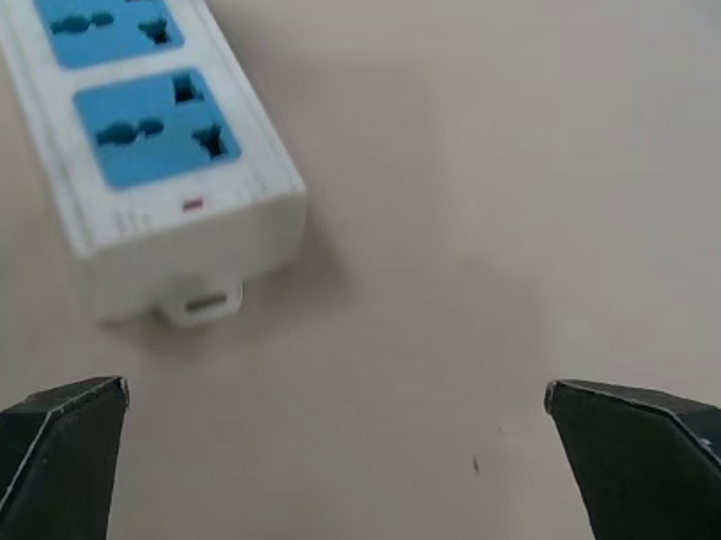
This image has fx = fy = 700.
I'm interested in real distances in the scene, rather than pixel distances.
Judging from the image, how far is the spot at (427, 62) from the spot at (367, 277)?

Around 96 millimeters

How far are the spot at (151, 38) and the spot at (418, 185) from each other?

Around 90 millimeters

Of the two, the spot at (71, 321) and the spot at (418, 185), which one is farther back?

The spot at (418, 185)

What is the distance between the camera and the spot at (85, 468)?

Around 78 millimeters

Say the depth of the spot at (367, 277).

Around 199 millimeters

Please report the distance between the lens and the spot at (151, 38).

Around 194 millimeters

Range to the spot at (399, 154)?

Around 228 millimeters

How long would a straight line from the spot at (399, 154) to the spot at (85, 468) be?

Around 167 millimeters

